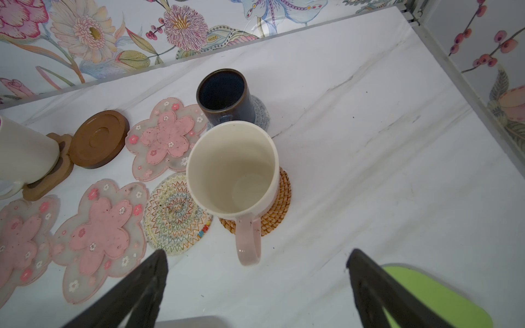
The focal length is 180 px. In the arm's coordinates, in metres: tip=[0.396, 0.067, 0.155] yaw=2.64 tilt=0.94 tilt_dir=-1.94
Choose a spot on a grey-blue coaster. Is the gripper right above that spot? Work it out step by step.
Grey-blue coaster: at (261, 111)
Spot straight below the gripper: (274, 254)
Offset right in the picture ≈ -0.011 m
Offset up in the picture ≈ 0.196 m
Picture right, in the arm's axes = (cos(yaw), sin(yaw)) = (cos(2.64), sin(2.64)) = (-0.877, 0.481)
Picture up, in the arm's axes = (-sin(yaw), cos(yaw)) = (-0.481, -0.877)
Move = offset right × picture right + offset up × picture up = -0.011 × (-0.877, 0.481) + 0.196 × (-0.481, -0.877) = (-0.085, -0.177) m
Goal = tip + move = (0.396, 0.067) + (-0.085, -0.177) = (0.311, -0.110) m
Length of the move = √((-0.085)² + (-0.177)²) = 0.196 m
Lined up (within 0.02 m)? 0.196 ≥ 0.02, so no
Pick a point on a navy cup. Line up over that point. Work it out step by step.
Navy cup: at (223, 93)
Spot straight below the gripper: (274, 254)
Offset right in the picture ≈ -0.056 m
Offset up in the picture ≈ 0.185 m
Picture right, in the arm's axes = (cos(yaw), sin(yaw)) = (cos(2.64), sin(2.64)) = (-0.877, 0.481)
Picture up, in the arm's axes = (-sin(yaw), cos(yaw)) = (-0.481, -0.877)
Move = offset right × picture right + offset up × picture up = -0.056 × (-0.877, 0.481) + 0.185 × (-0.481, -0.877) = (-0.040, -0.189) m
Goal = tip + move = (0.396, 0.067) + (-0.040, -0.189) = (0.356, -0.122) m
Length of the move = √((-0.040)² + (-0.189)²) = 0.193 m
Lined up before the move (within 0.02 m)? 0.193 ≥ 0.02, so no
